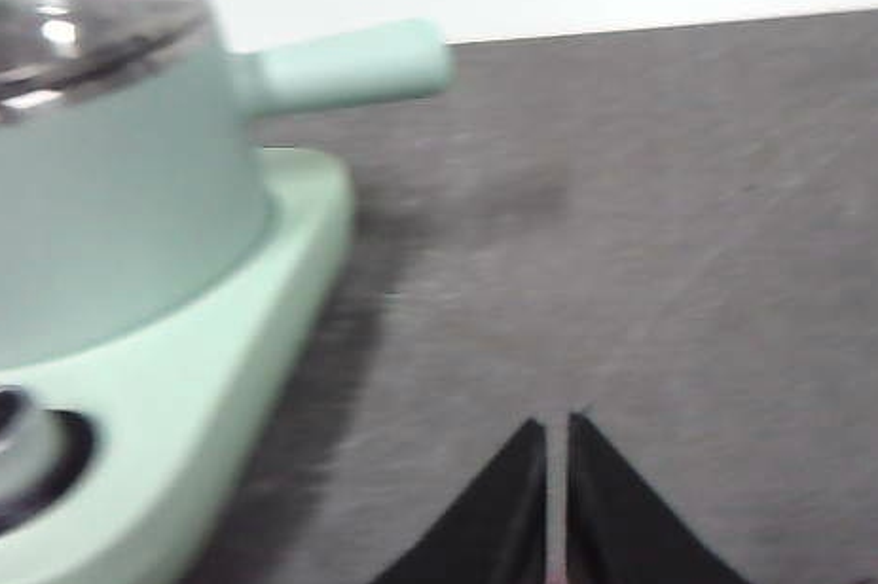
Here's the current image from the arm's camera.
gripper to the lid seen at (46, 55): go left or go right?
Confirmed: left.
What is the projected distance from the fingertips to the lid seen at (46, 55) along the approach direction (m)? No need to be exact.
Close to 0.16 m.
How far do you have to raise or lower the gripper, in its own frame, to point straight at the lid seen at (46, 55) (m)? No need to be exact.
Shift 0.03 m up.
